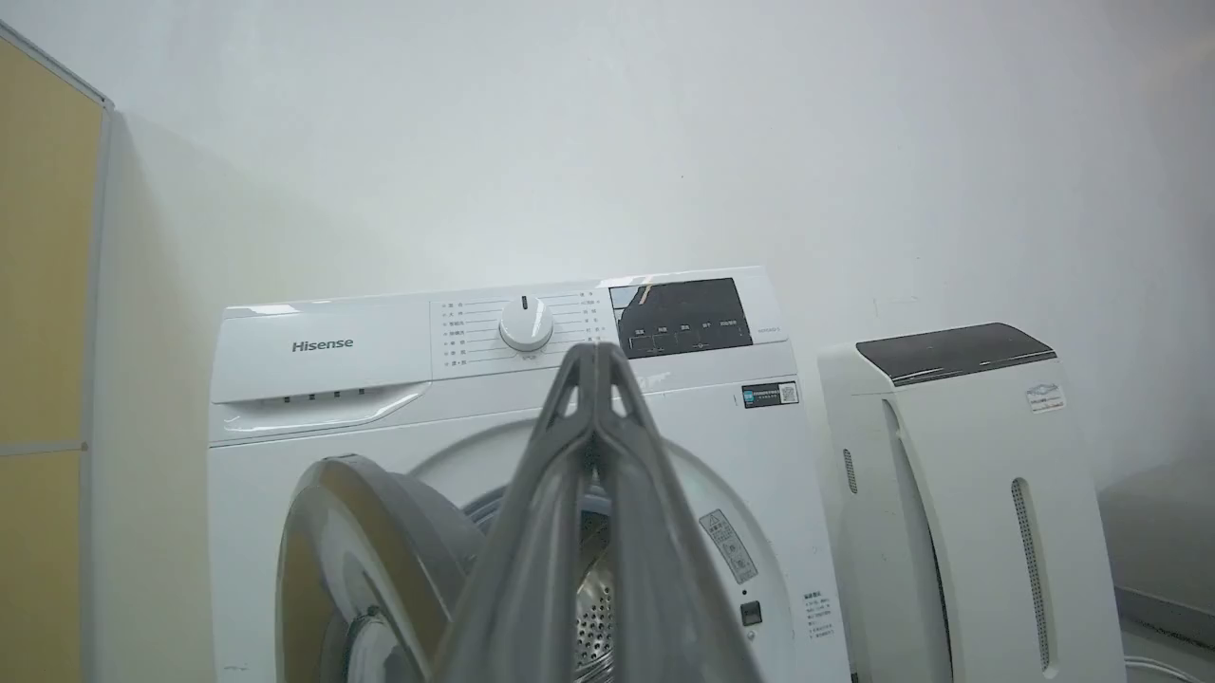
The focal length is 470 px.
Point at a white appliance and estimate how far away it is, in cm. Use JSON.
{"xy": [976, 586], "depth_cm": 68.2}
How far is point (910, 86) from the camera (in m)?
1.23
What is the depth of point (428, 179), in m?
1.00
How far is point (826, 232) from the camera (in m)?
1.13
